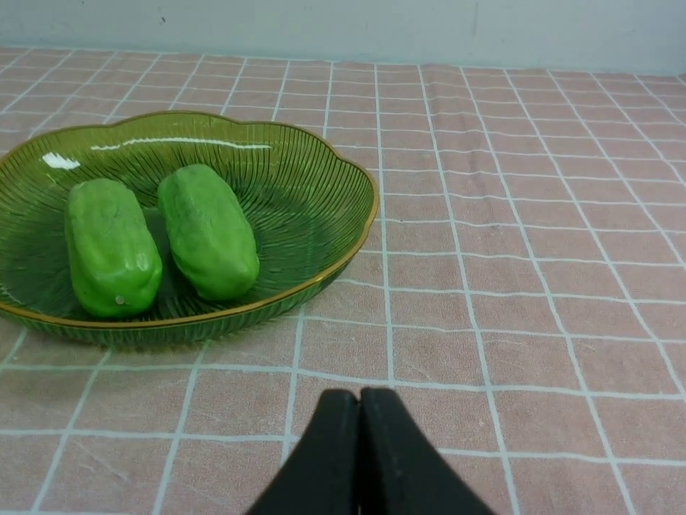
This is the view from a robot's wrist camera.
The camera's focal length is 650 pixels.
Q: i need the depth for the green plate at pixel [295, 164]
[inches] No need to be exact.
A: 19 in
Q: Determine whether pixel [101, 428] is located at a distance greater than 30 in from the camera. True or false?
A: False
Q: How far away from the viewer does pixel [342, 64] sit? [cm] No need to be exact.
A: 73 cm
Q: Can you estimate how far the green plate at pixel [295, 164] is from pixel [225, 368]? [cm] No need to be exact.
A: 20 cm
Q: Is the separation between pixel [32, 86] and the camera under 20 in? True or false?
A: False
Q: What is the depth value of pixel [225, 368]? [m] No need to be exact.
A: 0.32 m
